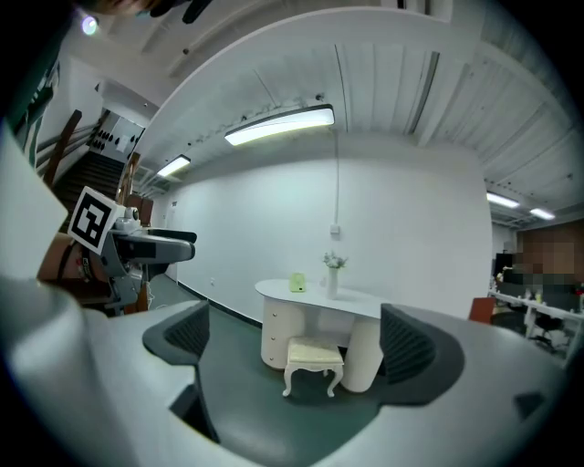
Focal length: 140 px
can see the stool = Y
